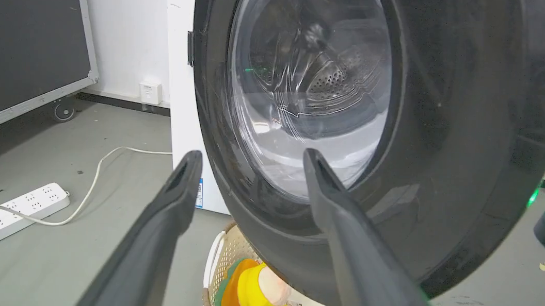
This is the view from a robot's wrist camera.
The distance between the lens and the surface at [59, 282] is 51.4 centimeters.
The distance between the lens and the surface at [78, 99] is 122.0 centimeters.
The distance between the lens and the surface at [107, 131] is 102.0 centimeters.
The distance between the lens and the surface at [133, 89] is 115.4 centimeters.
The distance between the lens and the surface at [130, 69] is 110.0 centimeters.
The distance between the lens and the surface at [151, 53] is 104.8 centimeters.
